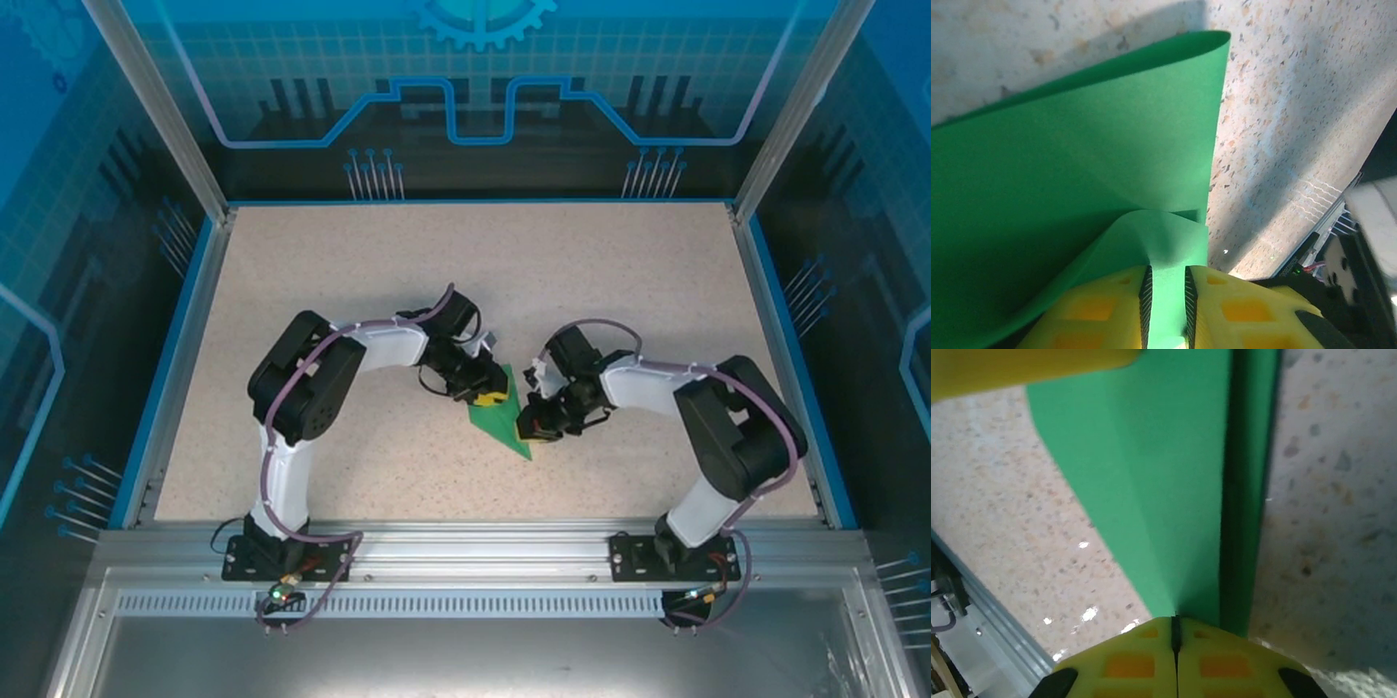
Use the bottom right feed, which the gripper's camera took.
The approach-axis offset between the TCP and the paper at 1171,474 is 9 mm.
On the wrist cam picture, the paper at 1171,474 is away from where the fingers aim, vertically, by 46 mm up.
